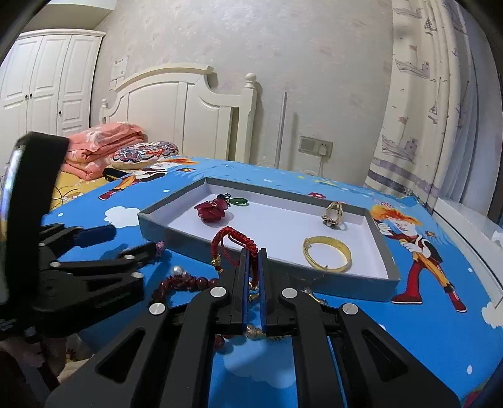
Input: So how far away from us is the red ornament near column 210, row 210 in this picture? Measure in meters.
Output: About 0.253 meters
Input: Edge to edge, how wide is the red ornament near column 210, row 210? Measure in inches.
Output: About 1.2 inches
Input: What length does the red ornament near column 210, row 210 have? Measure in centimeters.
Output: About 4.4 centimeters
